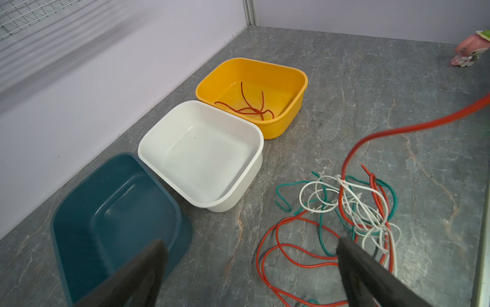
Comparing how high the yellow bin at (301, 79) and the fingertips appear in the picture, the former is higher.
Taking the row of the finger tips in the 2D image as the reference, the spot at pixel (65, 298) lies below it.
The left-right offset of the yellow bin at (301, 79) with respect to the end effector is 5 in right.
